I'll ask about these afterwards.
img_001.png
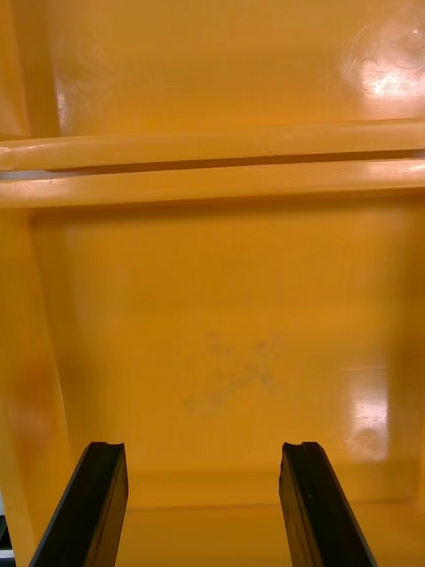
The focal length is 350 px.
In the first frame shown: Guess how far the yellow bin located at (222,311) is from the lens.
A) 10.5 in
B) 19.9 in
A
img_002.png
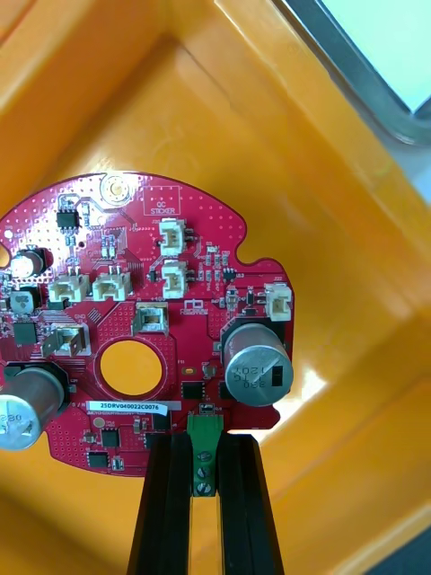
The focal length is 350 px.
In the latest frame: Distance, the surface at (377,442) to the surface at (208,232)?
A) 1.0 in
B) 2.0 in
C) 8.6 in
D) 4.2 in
C
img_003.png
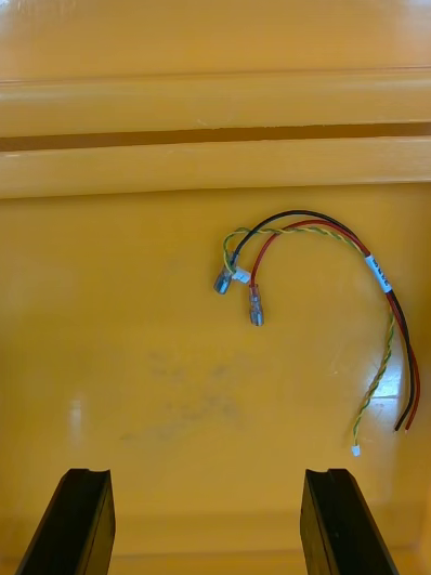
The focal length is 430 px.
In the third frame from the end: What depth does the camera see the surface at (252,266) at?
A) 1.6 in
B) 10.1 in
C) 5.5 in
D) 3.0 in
B
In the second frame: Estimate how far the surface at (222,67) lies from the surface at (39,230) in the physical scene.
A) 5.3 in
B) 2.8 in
A
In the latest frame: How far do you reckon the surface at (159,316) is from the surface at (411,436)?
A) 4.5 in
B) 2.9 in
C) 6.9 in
C
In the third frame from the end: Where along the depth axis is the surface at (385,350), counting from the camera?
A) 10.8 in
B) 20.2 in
A
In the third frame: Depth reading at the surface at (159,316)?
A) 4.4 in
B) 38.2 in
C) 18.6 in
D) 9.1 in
D
